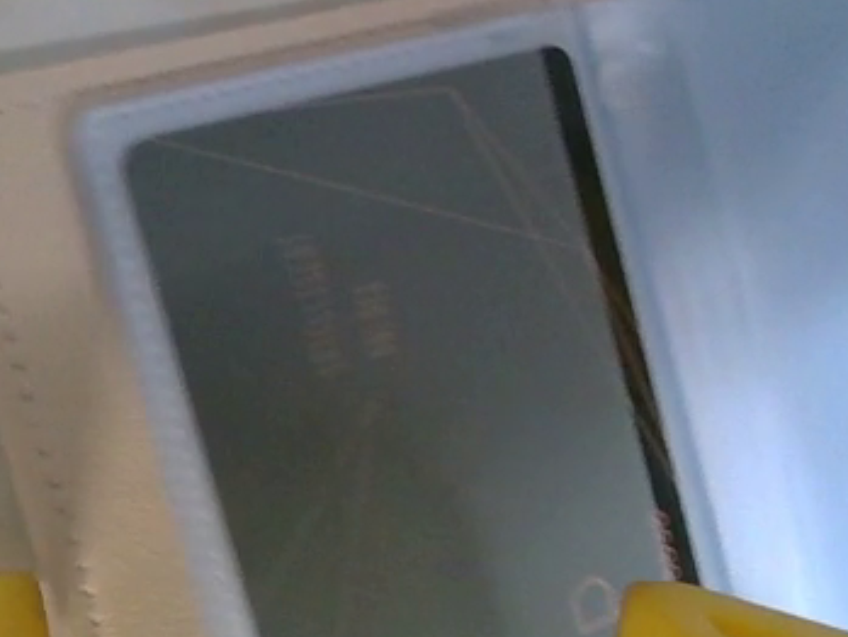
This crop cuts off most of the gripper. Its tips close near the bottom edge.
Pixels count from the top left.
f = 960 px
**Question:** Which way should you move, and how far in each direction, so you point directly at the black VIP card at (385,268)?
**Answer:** right: 0.6 cm, up: 2.5 cm

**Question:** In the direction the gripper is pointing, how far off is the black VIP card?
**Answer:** 2.8 cm

